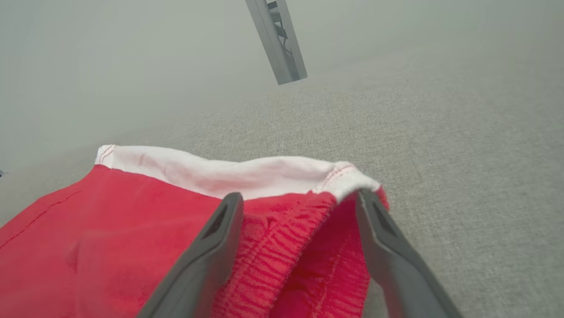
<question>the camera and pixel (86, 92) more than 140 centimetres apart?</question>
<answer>no</answer>
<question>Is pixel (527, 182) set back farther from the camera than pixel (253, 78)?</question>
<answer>no</answer>
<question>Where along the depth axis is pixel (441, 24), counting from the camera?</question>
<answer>54.1 centimetres or so.</answer>
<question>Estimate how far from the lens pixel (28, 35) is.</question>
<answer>Its depth is about 63.0 centimetres.</answer>
